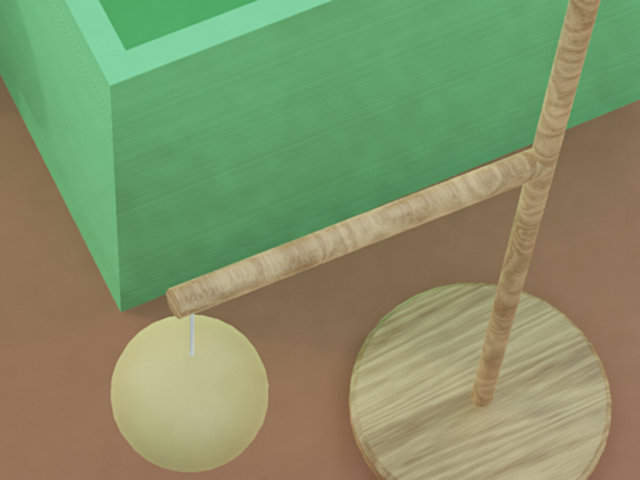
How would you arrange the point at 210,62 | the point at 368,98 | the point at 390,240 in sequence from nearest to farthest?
the point at 210,62
the point at 368,98
the point at 390,240

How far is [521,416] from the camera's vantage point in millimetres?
1215

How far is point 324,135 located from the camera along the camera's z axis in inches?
46.76

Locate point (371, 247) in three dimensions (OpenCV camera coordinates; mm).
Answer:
(27, 4, 1273)

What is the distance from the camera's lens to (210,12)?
1335 millimetres

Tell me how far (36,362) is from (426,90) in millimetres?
242

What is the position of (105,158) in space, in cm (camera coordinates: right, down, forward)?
(-10.0, -3.8, 112.7)

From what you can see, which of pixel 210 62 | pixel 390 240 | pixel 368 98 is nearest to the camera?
pixel 210 62

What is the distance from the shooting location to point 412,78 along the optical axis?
3.873 ft

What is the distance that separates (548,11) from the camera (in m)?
1.188

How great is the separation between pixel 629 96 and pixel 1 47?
0.340 meters

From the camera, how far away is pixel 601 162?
4.282 ft

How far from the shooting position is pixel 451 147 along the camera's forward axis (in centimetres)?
126.6

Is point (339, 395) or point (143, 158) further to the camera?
point (339, 395)

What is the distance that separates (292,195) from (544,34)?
151mm

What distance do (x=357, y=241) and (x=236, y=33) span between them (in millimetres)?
145

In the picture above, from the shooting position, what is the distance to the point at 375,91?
117.4 centimetres

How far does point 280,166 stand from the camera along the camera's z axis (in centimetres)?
119.4

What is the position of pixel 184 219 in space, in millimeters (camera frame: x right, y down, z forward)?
(-67, -10, 1193)

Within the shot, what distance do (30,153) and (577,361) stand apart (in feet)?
1.022

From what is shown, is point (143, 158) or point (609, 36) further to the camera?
point (609, 36)

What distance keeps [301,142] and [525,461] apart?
19.5 centimetres
